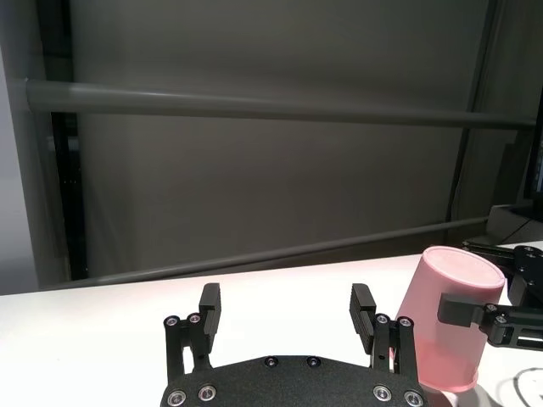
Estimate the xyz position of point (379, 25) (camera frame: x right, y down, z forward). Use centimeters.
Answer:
(33.1, -52.9, 98.4)

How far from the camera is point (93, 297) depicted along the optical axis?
1.258 feet

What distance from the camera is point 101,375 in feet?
0.91

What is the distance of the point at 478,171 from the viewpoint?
1343mm

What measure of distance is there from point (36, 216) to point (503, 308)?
1.794 ft

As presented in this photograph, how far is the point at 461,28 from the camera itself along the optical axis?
112.4 cm

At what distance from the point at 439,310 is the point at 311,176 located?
823mm

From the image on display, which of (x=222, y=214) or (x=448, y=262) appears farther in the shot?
(x=222, y=214)

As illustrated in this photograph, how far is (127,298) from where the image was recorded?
0.39 meters

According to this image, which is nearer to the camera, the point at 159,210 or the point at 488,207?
the point at 159,210

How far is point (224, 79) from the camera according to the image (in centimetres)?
83.1

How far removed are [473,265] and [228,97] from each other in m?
0.53

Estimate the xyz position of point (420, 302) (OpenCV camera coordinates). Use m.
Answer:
(0.104, 0.068, 0.226)

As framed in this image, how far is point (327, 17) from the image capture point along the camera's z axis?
904 millimetres

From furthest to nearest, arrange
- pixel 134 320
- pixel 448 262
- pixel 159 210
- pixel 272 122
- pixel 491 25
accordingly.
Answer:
pixel 491 25
pixel 272 122
pixel 159 210
pixel 134 320
pixel 448 262

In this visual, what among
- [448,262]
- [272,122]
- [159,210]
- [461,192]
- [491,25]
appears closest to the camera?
[448,262]

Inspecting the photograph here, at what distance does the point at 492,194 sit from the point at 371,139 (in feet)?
2.35

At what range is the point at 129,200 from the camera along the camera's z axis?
80.0cm

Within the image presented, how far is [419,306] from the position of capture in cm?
22.7

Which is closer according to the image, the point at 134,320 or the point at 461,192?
the point at 134,320

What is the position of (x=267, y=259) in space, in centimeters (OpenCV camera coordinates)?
(-0.2, 14.1, 82.7)

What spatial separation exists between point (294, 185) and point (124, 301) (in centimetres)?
68.3

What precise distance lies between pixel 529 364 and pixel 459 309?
8.24 inches
